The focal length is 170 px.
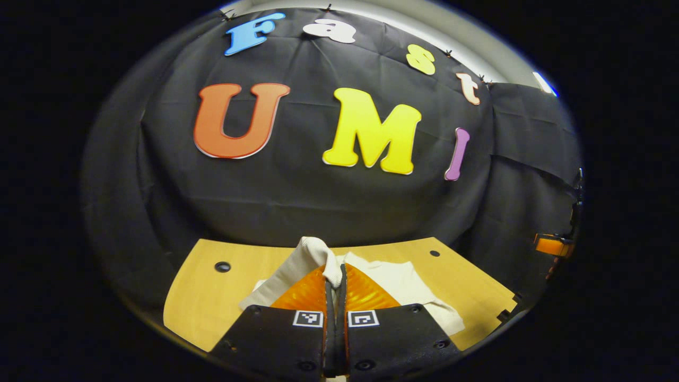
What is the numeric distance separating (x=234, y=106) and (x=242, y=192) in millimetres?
314

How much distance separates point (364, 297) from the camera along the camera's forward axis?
0.085 metres

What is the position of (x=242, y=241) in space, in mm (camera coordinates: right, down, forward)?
(-344, 187, 513)

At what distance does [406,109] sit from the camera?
0.498m

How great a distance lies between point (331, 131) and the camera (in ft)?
1.557

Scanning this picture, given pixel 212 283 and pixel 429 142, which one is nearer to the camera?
pixel 212 283

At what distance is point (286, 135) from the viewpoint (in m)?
0.449

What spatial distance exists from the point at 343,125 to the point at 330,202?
277 mm

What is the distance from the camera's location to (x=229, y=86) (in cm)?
34.4

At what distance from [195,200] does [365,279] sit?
1.950 ft

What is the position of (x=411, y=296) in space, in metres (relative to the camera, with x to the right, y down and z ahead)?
(0.190, 0.303, 0.338)

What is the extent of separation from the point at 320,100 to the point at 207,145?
385 millimetres

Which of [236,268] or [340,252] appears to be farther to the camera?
[340,252]

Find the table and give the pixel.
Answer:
(201,302)

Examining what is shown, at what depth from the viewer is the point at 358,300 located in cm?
8.3

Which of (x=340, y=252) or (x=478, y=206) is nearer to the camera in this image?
(x=340, y=252)

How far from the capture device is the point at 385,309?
0.213 ft

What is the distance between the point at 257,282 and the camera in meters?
0.350
